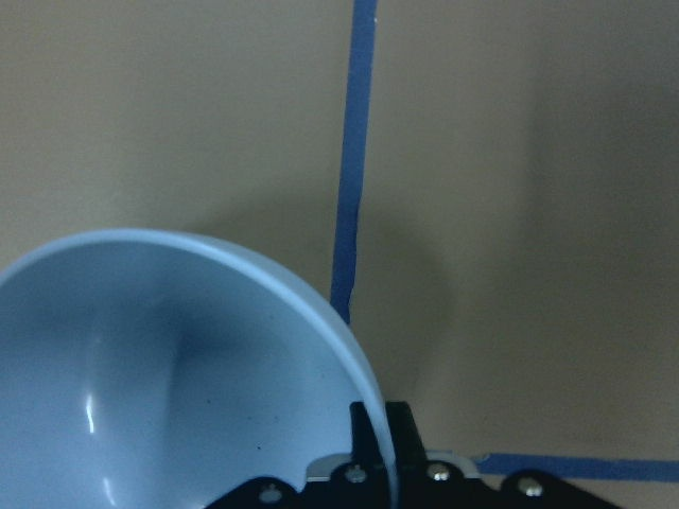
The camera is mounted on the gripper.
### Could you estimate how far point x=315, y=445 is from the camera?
Roughly 7.6 in

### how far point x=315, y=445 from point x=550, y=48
Roughly 7.7 in

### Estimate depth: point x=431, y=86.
Roughly 8.4 in

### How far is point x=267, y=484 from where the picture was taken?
Roughly 4.2 in

